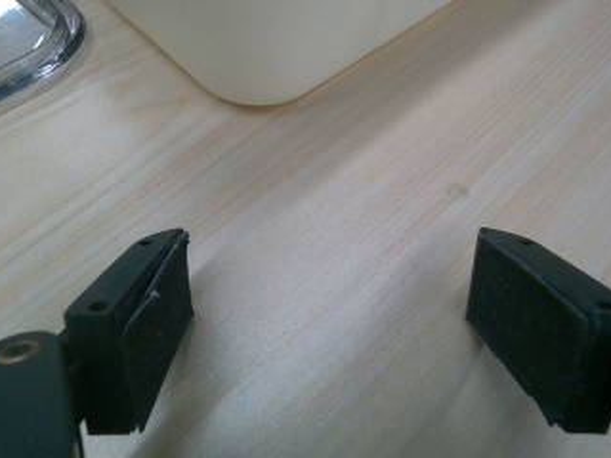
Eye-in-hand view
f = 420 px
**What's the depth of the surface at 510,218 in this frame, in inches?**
4.8 in.

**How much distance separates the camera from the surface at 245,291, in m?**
0.110 m.

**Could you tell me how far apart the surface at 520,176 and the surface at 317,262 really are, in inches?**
2.8 in.

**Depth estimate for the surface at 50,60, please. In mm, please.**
148 mm.

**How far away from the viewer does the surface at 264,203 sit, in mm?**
123 mm.

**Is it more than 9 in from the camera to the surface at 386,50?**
No.

